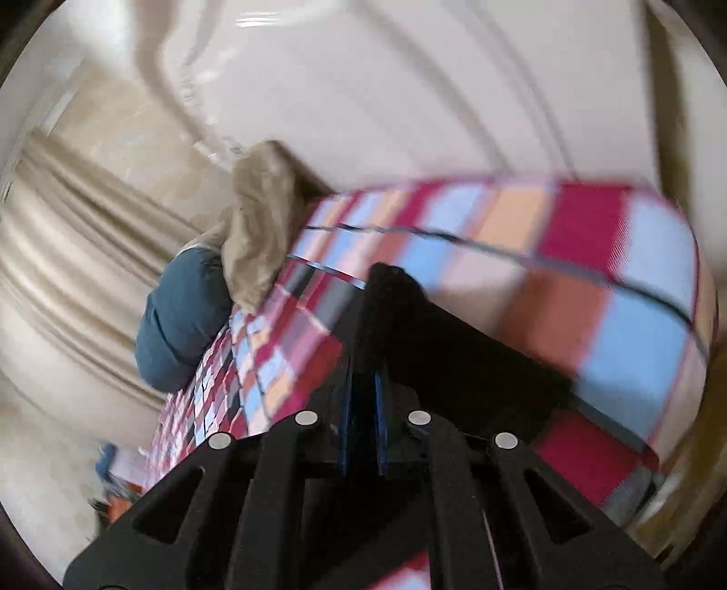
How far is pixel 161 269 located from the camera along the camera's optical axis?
1.33 meters

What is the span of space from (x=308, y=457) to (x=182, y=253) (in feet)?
3.32

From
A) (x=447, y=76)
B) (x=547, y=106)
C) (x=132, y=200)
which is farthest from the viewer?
(x=132, y=200)

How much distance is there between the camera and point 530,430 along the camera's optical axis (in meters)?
0.11

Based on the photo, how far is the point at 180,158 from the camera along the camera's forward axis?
1.13m

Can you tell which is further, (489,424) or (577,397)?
(489,424)

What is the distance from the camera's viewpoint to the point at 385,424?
0.08 m

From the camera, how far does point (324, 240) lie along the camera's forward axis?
450 millimetres

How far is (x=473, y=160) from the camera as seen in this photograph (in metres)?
0.24

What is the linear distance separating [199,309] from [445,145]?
783 millimetres

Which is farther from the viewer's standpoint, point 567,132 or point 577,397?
point 567,132

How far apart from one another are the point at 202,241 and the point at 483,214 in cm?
102.3

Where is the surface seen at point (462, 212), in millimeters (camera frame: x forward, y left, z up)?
(229, -89, 73)

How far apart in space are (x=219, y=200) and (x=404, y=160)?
141.8 centimetres

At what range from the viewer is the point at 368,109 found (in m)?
0.25

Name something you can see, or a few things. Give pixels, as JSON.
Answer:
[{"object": "black pants", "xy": [455, 345]}]

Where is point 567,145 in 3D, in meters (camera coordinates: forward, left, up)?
(0.145, -0.155, 0.113)

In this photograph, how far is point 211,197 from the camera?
1355 mm
